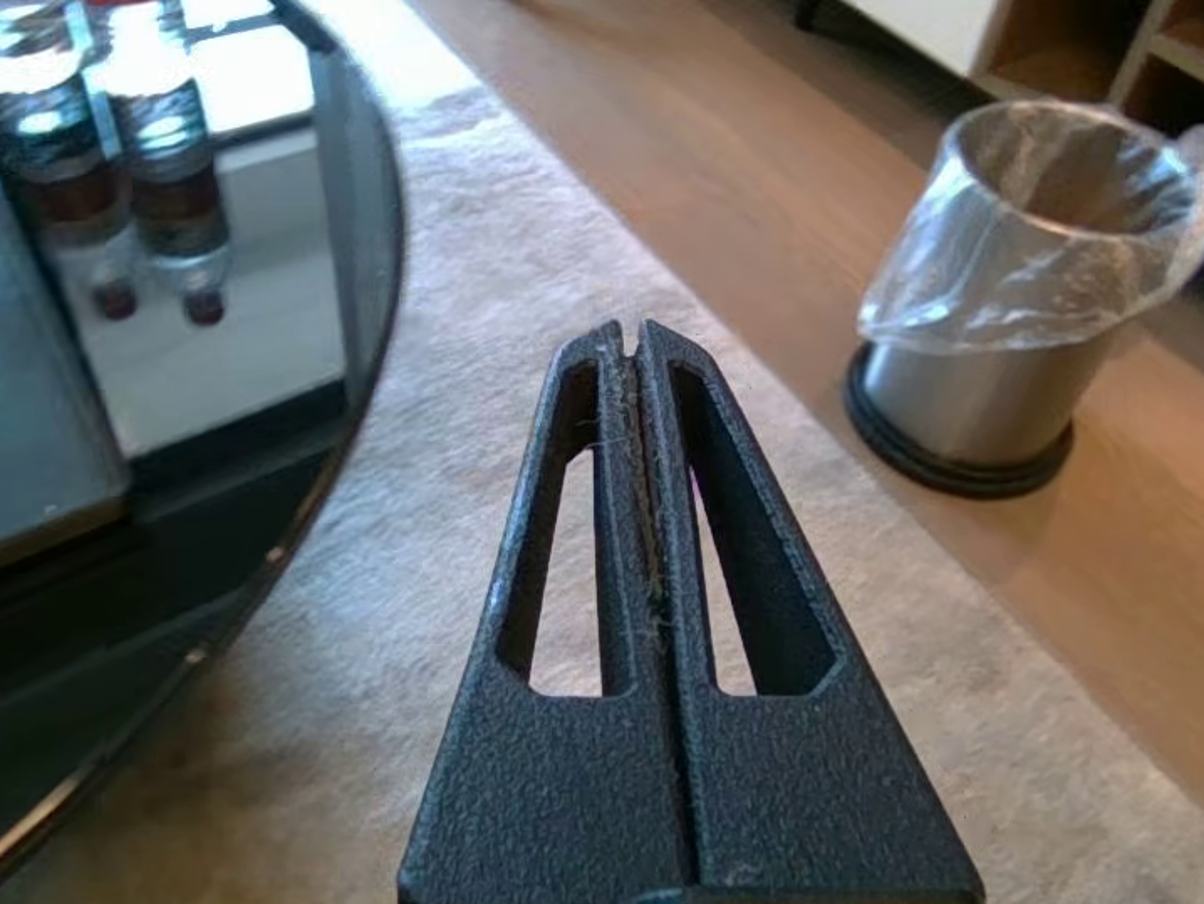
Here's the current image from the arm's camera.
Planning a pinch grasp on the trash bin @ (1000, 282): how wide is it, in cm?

18.3 cm

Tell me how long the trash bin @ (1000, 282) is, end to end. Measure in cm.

36.6 cm

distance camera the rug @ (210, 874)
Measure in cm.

77.6 cm

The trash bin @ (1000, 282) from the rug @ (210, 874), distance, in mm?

744 mm

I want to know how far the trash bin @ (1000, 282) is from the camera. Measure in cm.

86.3 cm

